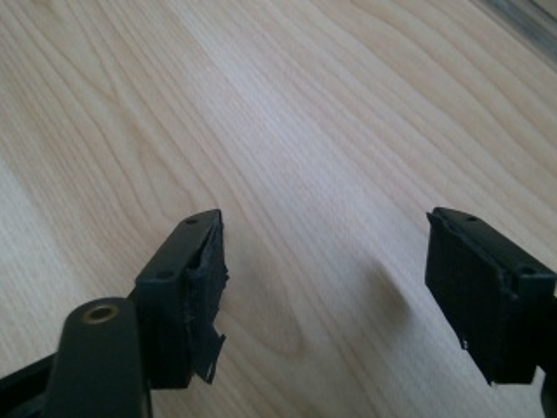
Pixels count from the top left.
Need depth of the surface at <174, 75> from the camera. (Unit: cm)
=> 13.9
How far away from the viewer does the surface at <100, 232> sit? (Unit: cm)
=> 11.4
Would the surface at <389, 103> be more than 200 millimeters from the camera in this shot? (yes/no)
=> no
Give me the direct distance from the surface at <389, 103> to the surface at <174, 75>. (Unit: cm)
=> 8.0
